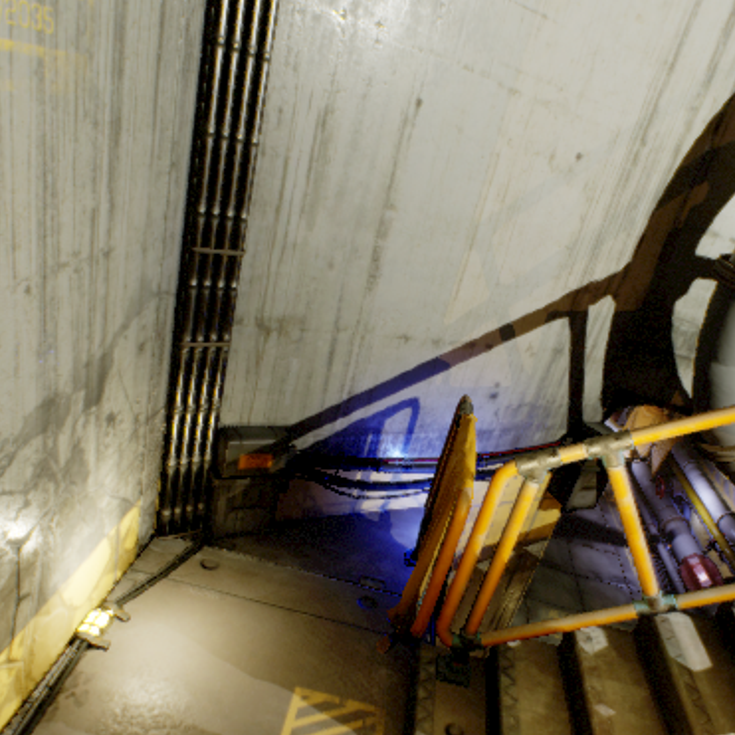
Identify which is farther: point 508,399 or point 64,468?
point 508,399

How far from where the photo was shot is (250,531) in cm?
462

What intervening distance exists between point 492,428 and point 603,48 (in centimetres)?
293

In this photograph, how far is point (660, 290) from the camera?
567 centimetres

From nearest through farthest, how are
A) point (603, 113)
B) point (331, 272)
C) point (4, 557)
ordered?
point (4, 557)
point (331, 272)
point (603, 113)

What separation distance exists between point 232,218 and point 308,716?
278 centimetres

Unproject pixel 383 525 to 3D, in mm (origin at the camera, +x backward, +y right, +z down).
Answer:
(-5139, 142, 1328)

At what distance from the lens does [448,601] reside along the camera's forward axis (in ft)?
10.8

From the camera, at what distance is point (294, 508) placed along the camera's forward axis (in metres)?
4.94

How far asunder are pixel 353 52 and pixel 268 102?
55 centimetres

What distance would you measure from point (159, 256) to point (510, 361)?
2949mm

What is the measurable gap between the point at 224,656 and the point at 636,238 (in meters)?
4.51

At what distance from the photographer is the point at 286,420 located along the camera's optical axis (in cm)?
457

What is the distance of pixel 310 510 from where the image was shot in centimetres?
502

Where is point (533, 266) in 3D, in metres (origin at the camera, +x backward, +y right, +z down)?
(-4.97, 1.31, -0.76)

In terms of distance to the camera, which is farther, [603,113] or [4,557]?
[603,113]

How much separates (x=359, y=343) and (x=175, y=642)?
7.42ft

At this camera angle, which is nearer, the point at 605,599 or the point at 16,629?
the point at 16,629

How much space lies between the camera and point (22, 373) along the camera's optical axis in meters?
2.51

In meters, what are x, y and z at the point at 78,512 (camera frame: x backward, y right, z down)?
(-3.22, -1.42, 0.73)

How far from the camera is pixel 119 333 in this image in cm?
323

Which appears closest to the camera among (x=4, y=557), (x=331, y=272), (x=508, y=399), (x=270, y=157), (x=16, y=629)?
(x=4, y=557)

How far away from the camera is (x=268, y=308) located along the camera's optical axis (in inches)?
164
